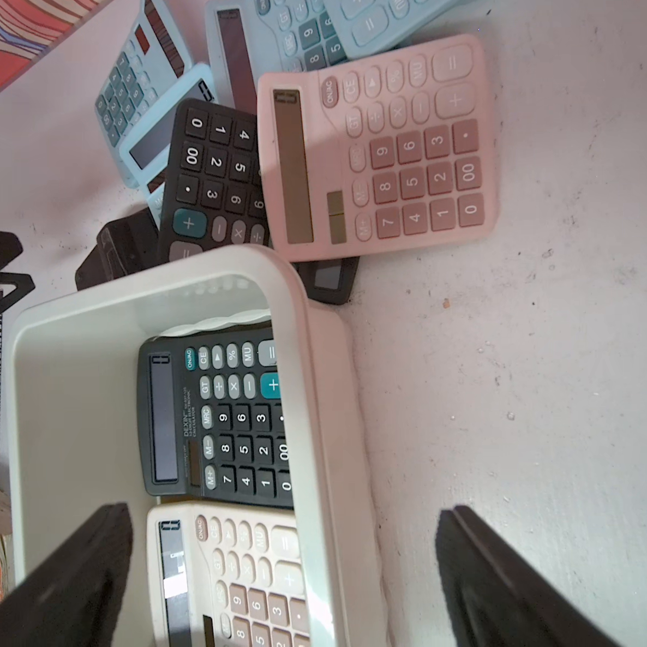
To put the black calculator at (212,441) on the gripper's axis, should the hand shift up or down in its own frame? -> down
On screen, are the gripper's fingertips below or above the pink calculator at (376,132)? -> below
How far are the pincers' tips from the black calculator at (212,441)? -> 203mm
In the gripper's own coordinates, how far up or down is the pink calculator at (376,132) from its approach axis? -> up by 83mm
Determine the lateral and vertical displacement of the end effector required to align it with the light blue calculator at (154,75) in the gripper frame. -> left by 136mm, up by 126mm
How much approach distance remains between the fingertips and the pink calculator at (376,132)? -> 206mm
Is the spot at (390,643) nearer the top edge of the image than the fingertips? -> no
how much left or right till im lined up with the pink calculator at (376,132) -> right by 54mm
